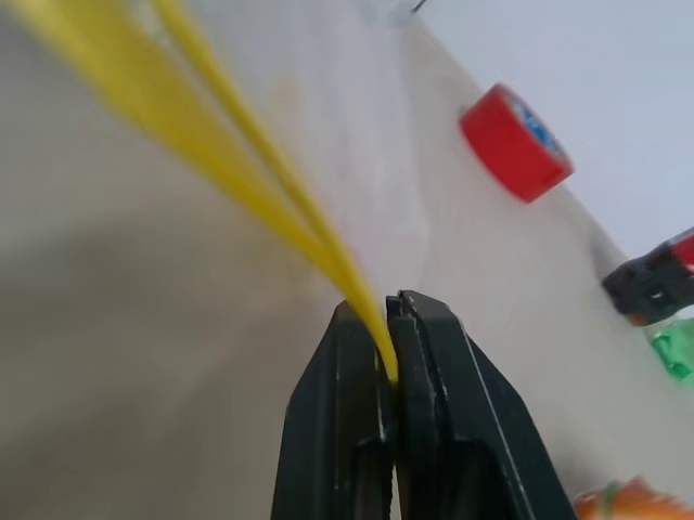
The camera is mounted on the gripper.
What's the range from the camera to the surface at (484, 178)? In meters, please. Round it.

Around 0.36 m.

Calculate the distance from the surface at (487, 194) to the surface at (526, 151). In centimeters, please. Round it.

6 cm

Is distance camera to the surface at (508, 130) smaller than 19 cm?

no

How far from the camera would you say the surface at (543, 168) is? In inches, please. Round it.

Its depth is about 15 in.

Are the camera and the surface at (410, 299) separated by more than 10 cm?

no

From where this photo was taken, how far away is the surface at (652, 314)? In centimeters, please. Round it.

Roughly 39 cm.

